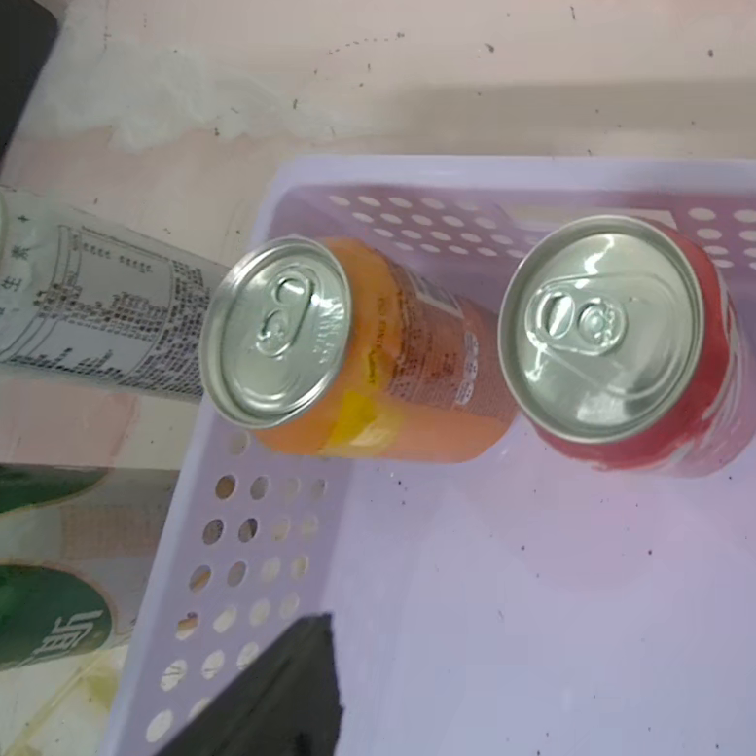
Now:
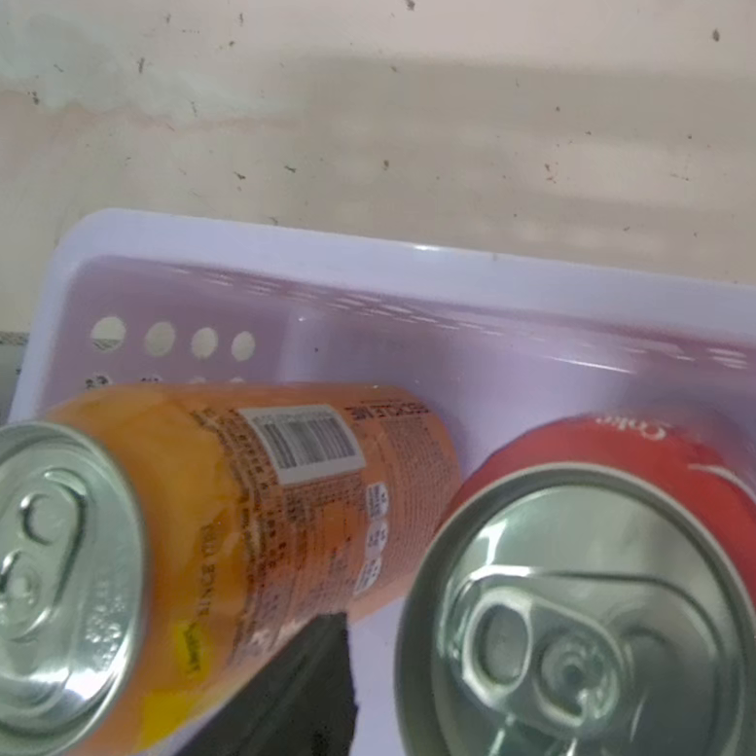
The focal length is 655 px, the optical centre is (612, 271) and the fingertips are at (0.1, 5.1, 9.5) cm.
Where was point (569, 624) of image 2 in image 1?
[594, 299]
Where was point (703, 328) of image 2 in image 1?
[681, 186]
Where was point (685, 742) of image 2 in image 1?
[657, 357]
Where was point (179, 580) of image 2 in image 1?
[366, 324]
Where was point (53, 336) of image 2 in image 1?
[265, 235]
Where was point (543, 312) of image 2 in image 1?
[582, 192]
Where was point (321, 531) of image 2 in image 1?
[440, 338]
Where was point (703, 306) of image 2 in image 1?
[681, 173]
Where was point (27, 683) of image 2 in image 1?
[274, 382]
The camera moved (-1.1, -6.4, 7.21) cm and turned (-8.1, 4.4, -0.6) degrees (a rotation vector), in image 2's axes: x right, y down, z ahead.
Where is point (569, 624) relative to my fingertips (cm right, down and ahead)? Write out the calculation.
Match in image 1: (594, 299)
Lens distortion: small
With the camera's turn undone = (594, 299) rotated by (8.1, -4.4, 0.6) degrees = (543, 206)
Parallax in y = 206 − 624 = -418 px
Pixels from centre = 206 − 271 = -65 px
Depth = (focal length × move down − pixels from centre × move ahead) ÷ parallax = (655 × (-6.4) − (-65) × 7.21) ÷ (-418) = (-4192 − (-468.65)) ÷ (-418) = -3723.35 ÷ (-418) = 8.9 cm
Right of the camera ≈ -0.6 cm
Down from the camera ≈ 4.5 cm
From the fingertips = (right, down, depth) − fingertips = (-0.6, 4.5, 8.9) − (0.1, 5.1, 9.5) = (-0.7, -0.6, -0.6) cm
Is that point where the fingertips would close? yes
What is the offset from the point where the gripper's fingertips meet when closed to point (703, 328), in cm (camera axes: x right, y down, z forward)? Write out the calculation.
Match in image 1: (681, 186)
Lens distortion: small
With the camera's turn undone = (681, 186) rotated by (8.1, -4.4, 0.6) degrees = (633, 91)
Parallax in y = 91 − 328 = -237 px
Pixels from centre = 91 − 271 = -180 px
Depth = (focal length × move down − pixels from centre × move ahead) ÷ parallax = (655 × (-6.4) − (-180) × 7.21) ÷ (-237) = (-4192 − (-1297.8)) ÷ (-237) = -2894.2 ÷ (-237) = 12.2 cm
Right of the camera = (x − centre x) × depth ÷ focal length = (703 − 612) × 12.2 ÷ 655 = 1.7 cm
Down from the camera = (y − centre y) × depth ÷ focal length = (328 − 271) × 12.2 ÷ 655 = 1.1 cm
From the fingertips = (right, down, depth) − fingertips = (1.7, 1.1, 12.2) − (0.1, 5.1, 9.5) = (1.6, -4.0, 2.7) cm
Is that point where the fingertips would close? no
